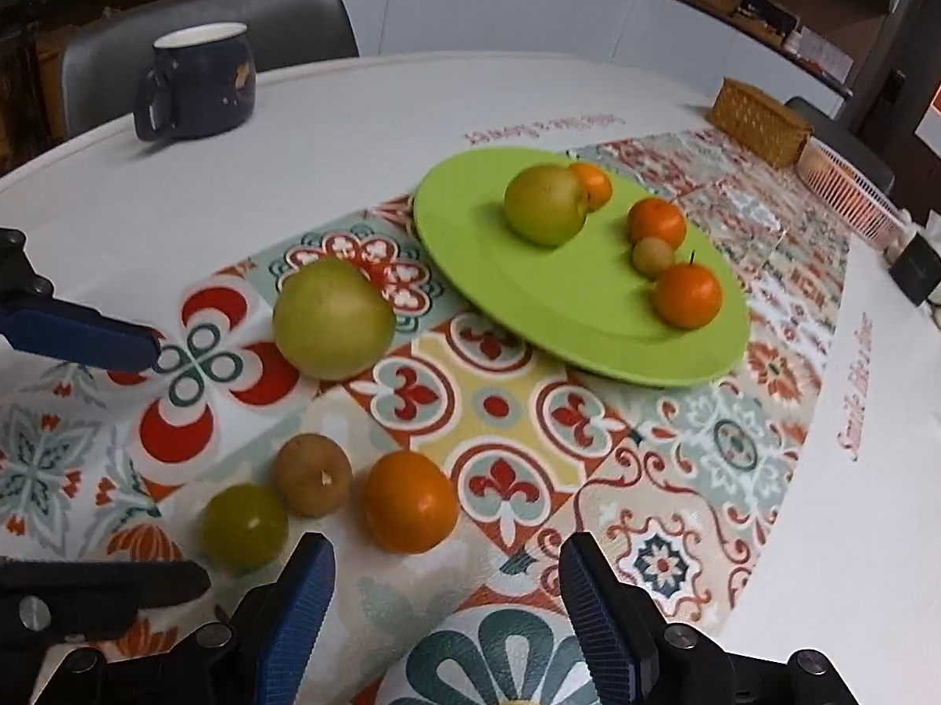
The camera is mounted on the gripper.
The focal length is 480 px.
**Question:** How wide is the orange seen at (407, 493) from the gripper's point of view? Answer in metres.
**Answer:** 0.030 metres

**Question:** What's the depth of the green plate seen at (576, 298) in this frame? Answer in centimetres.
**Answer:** 25.2 centimetres

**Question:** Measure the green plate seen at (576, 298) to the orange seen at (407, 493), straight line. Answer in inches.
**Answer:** 6.2 inches

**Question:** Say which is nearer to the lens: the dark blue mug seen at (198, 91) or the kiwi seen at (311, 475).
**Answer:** the kiwi

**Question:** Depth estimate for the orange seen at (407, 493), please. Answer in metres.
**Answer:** 0.149 metres

